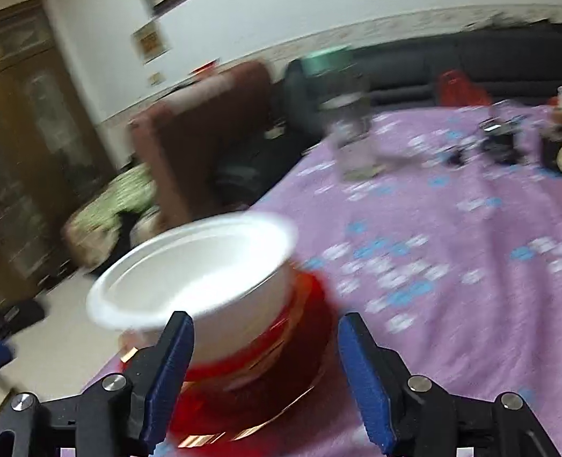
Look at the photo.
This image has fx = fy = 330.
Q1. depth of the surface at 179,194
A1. 1379 mm.

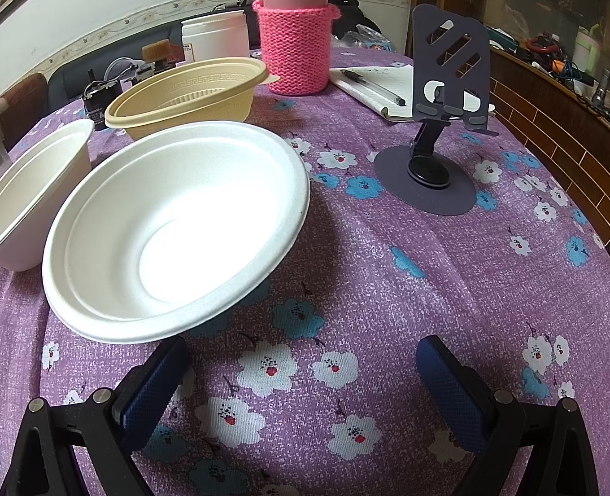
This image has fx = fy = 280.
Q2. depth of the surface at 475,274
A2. 133 mm.

